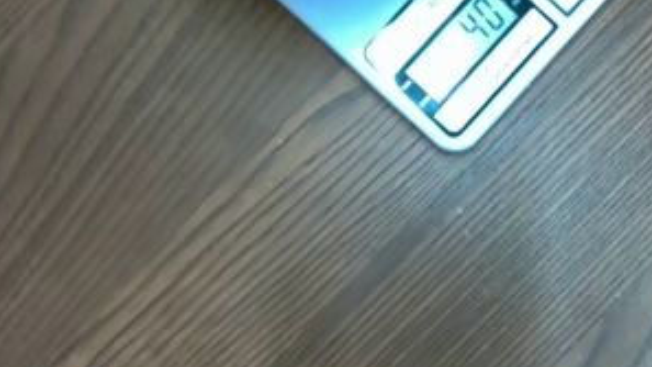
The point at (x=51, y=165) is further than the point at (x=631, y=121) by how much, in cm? 5.5
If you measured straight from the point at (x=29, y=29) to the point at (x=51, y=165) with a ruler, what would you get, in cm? 6.6
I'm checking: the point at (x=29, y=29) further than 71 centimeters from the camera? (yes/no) No
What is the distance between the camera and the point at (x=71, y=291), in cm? 35.3
